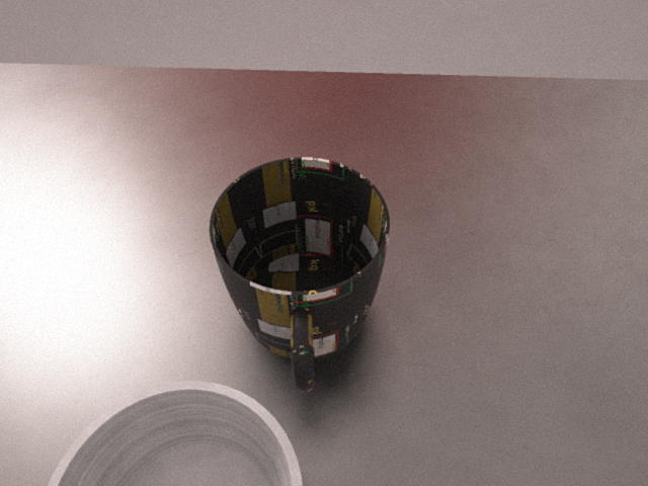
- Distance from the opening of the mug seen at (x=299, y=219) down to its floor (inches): 2.9 inches
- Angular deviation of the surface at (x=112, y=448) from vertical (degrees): 13 deg
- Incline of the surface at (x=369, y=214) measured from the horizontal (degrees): 87 deg
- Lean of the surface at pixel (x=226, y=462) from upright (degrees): 90 deg
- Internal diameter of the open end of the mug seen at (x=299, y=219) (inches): 3.4 inches
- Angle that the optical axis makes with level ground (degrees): 52 deg
